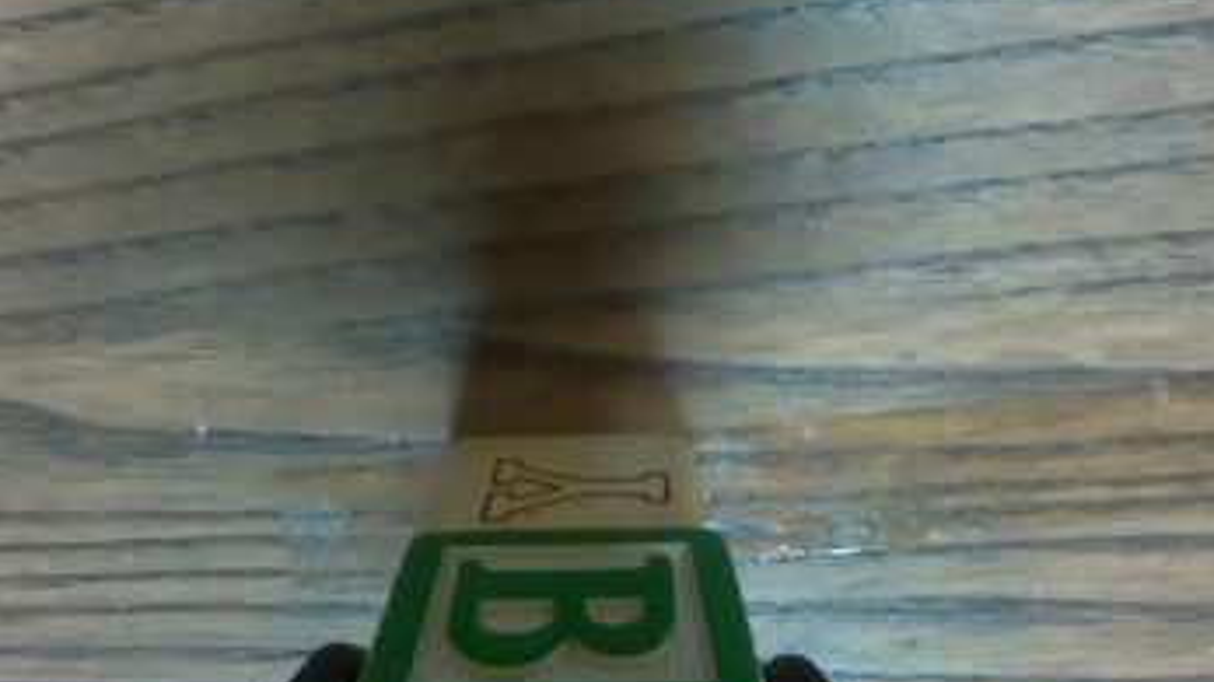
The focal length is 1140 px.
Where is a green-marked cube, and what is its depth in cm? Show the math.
Pixel: (582, 617)
Endpoints: (386, 620), (743, 620)
Size in pixels = 743 - 386 = 357 px
True size ≈ 2.9 cm
Distance from the camera = focal length * true size / size in pixels = 1140 * 2.9 / 357 = 9.3 cm
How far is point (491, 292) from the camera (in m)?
0.135
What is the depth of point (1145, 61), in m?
0.127
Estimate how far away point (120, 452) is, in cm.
14.1
